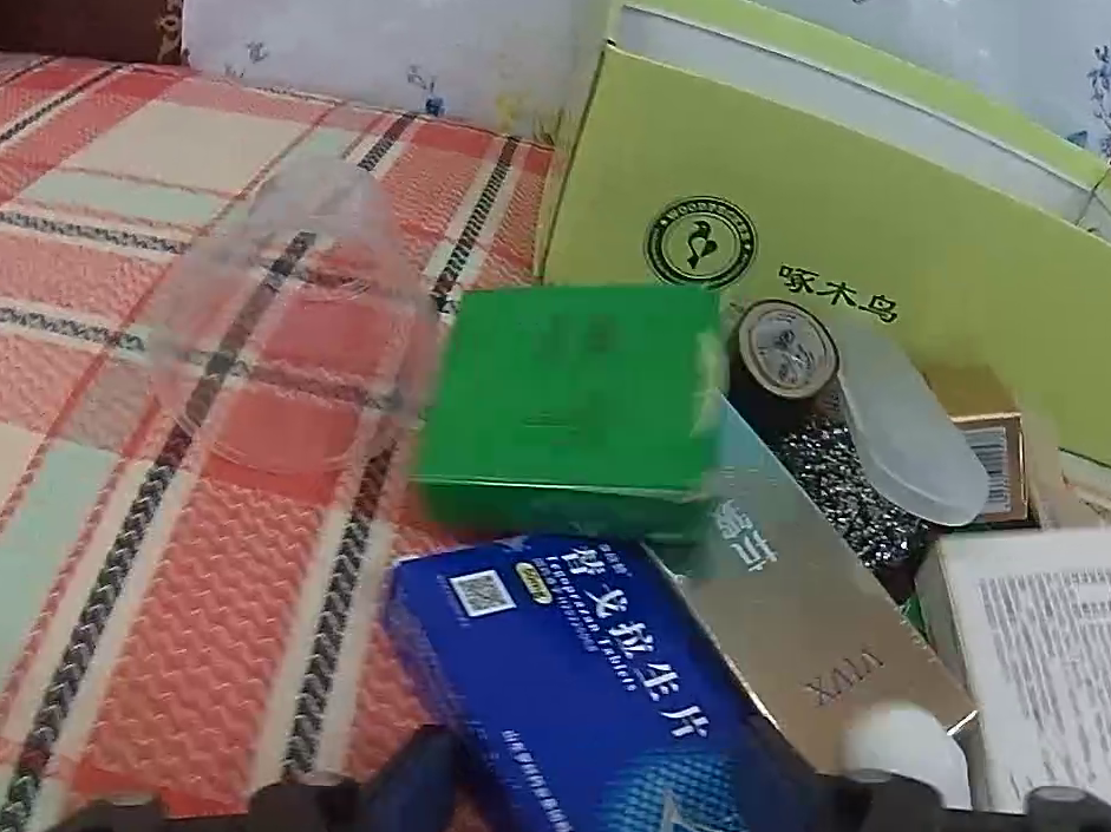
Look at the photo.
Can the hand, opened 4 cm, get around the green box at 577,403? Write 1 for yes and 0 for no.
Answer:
0
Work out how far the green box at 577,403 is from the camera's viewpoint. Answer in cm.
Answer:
Roughly 18.5 cm.
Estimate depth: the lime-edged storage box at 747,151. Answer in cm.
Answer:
Roughly 24.4 cm.
